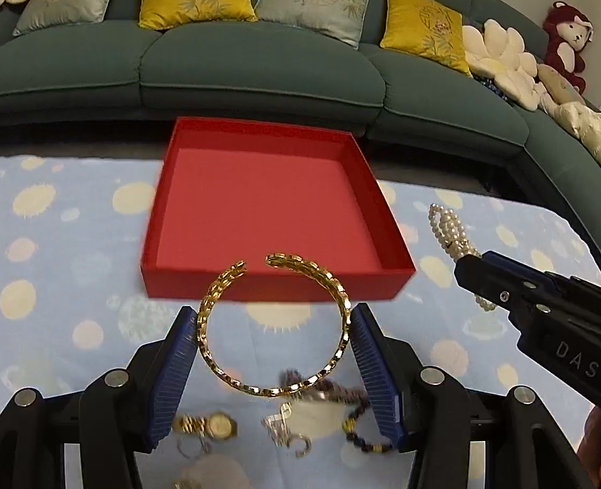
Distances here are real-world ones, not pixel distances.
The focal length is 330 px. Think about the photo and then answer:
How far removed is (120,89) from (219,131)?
22.24 inches

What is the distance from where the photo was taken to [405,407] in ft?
0.219

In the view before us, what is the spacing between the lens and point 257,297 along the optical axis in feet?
0.933

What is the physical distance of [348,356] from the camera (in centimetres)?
27.8

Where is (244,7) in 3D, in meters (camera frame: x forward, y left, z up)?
(0.947, 0.186, 0.844)

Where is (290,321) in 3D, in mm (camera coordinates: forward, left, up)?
(288, 8, -68)

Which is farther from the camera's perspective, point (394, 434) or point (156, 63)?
point (156, 63)

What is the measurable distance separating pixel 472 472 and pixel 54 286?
0.423 metres

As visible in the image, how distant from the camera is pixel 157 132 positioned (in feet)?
3.560

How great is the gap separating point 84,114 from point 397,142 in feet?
3.341

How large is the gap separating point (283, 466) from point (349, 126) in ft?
3.178

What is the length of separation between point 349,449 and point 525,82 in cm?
181.2

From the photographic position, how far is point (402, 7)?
106.3cm

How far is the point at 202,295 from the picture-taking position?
0.889 feet

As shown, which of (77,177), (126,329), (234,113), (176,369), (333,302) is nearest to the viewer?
(176,369)

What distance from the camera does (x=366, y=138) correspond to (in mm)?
1077

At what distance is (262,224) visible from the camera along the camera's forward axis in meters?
0.358

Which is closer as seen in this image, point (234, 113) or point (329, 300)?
point (329, 300)

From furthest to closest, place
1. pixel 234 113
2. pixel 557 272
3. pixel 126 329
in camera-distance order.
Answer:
1. pixel 234 113
2. pixel 557 272
3. pixel 126 329

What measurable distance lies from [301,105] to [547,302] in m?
0.868

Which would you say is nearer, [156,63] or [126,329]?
[126,329]

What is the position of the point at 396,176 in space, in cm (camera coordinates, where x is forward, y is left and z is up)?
(121.7, -37.3, 25.9)

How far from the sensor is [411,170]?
4.182ft
